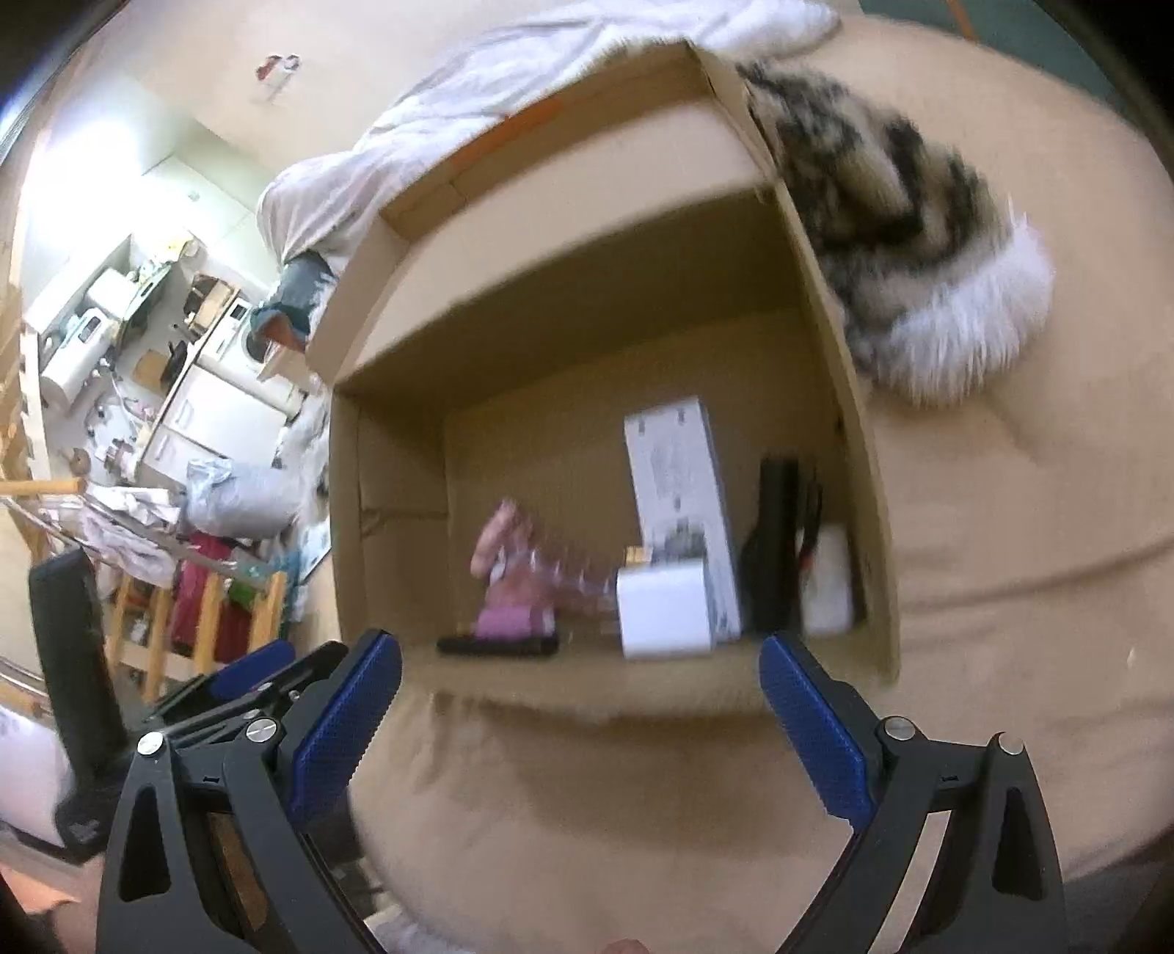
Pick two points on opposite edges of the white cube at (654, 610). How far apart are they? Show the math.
Physical size ≈ 4.3 cm
Edge pixels: (617, 615), (709, 604)
Apparent size = √((709 − 617)² + (615 − 604)²) = 93 px
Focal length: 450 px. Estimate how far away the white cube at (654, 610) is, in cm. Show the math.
Depth = focal length × physical size / apparent size = 450 × 4.3 / 93 = 20.8 cm
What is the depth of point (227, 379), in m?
2.04
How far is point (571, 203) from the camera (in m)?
0.19
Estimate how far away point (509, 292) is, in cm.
19.3
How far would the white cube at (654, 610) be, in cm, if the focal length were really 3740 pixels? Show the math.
Depth = focal length × physical size / apparent size = 3740 × 4.3 / 93 = 172.9 cm
